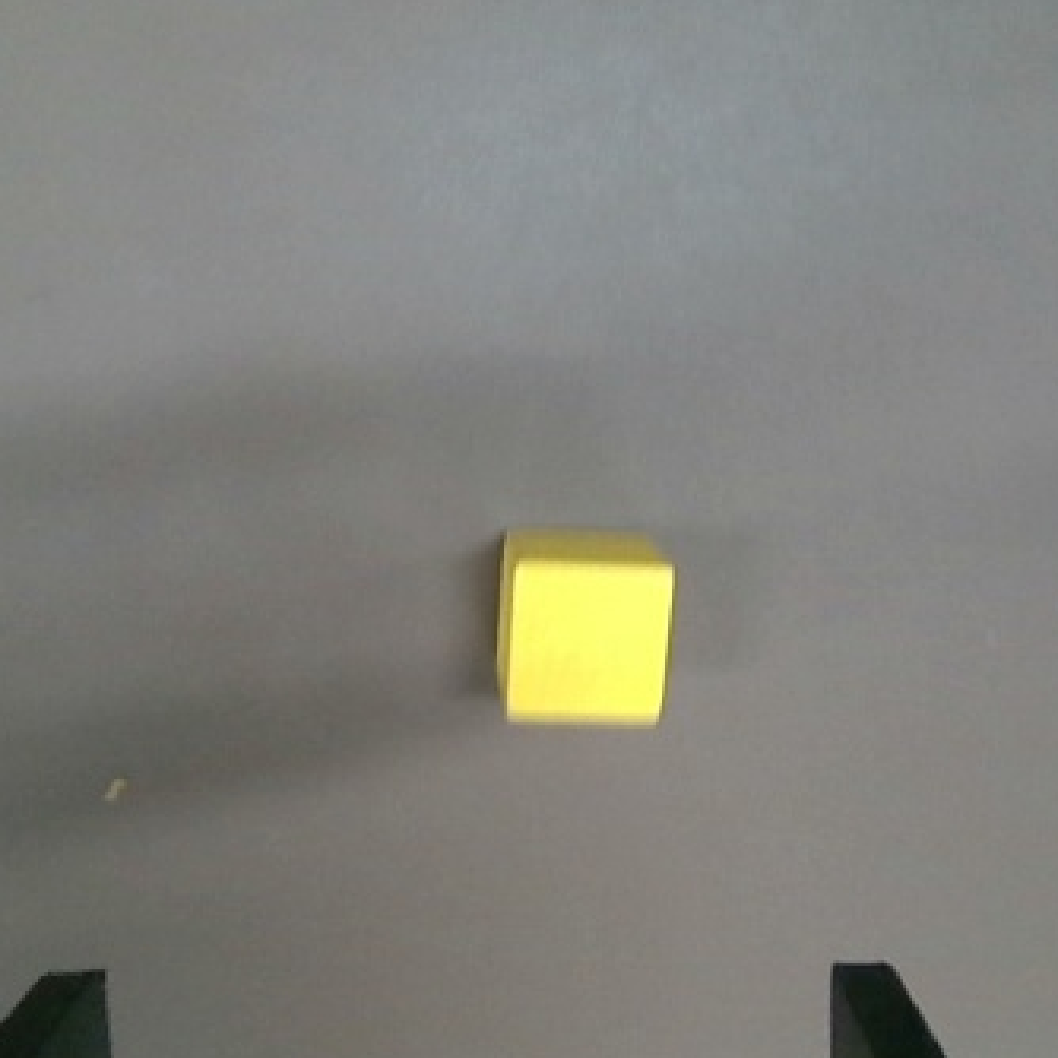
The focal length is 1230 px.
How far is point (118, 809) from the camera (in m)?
0.419
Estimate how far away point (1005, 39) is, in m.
0.387
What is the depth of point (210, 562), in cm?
40.3
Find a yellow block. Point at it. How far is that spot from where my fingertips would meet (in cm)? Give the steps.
Where the fingertips would meet: pixel (472, 989), depth ~ 16.4 cm
Yellow block: pixel (584, 641), depth ~ 37.5 cm
Ahead = object depth - fingertip depth = 37.5 - 16.4 = 21.1 cm
Right of the fingertips ~ 2.0 cm
Down from the fingertips ~ -3.0 cm
Total distance = sqrt(ahead**2 + right**2 + down**2) = sqrt(21.1**2 + 2.0**2 + (-3.0)**2) = 21.4 cm
